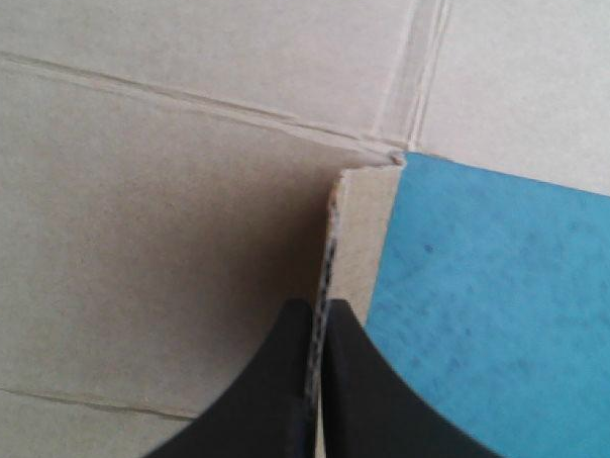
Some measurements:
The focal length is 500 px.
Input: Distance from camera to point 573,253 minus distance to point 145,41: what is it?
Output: ~26 mm
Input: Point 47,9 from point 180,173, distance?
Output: ~56 mm
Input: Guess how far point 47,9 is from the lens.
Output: ~134 mm
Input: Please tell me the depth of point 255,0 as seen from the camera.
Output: ~138 mm
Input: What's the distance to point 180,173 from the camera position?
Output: ~147 mm
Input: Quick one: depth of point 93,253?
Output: ~151 mm
